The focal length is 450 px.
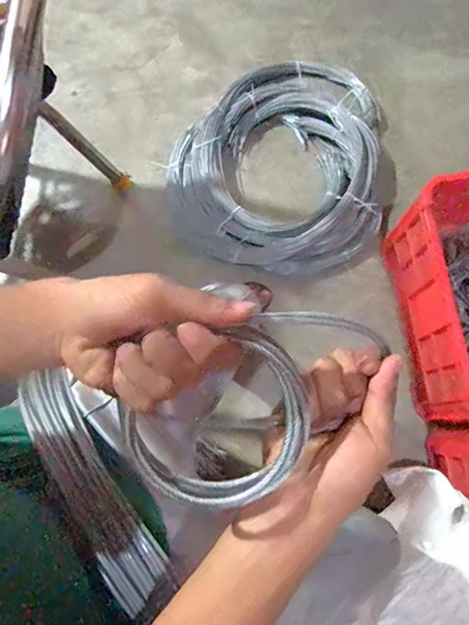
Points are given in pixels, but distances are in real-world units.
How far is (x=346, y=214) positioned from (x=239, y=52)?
72.5cm

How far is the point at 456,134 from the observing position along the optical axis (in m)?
1.622

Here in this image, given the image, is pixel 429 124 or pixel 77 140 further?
pixel 429 124

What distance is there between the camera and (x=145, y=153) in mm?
1505

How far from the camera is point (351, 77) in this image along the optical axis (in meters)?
1.327

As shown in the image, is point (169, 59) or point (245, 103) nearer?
point (245, 103)

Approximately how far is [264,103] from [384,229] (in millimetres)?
515

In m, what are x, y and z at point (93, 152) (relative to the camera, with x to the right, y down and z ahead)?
(-0.402, -0.458, 1.274)

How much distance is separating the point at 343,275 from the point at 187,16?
102.2 centimetres

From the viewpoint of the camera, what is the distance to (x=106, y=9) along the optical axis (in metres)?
1.449

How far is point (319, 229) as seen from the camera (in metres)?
1.177

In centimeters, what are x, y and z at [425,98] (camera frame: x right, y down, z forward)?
(71.7, -80.3, 164.7)

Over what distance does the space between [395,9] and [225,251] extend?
108.8cm

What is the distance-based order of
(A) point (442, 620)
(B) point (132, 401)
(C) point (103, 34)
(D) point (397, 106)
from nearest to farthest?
(B) point (132, 401) < (A) point (442, 620) < (C) point (103, 34) < (D) point (397, 106)

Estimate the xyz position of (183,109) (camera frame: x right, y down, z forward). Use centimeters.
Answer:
(-16.9, -68.1, 148.3)

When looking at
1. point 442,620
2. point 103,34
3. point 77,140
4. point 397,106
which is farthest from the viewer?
point 397,106

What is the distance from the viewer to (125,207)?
4.370ft

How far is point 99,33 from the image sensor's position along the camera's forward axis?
143.8 cm

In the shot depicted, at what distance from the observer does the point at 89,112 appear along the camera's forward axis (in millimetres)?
1417

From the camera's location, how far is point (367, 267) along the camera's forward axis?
121.4 centimetres

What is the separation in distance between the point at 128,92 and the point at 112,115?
3.69 inches

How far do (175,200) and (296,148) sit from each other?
392 mm

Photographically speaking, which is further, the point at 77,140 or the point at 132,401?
the point at 77,140
